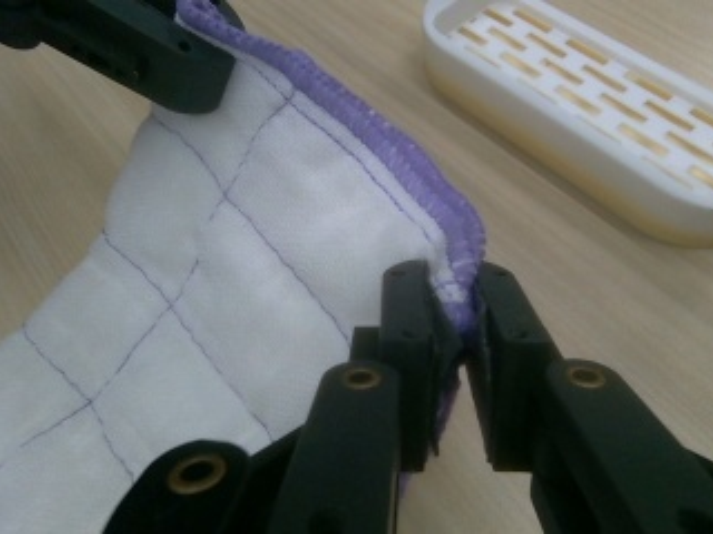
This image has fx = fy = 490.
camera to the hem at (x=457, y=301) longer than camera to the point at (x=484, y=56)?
nope
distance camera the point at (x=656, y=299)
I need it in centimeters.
16.5 centimeters
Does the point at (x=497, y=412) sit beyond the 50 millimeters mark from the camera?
yep
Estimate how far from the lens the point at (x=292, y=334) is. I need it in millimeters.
120 millimeters
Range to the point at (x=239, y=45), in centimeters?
12.3 centimeters
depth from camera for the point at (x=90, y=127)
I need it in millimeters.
245 millimeters
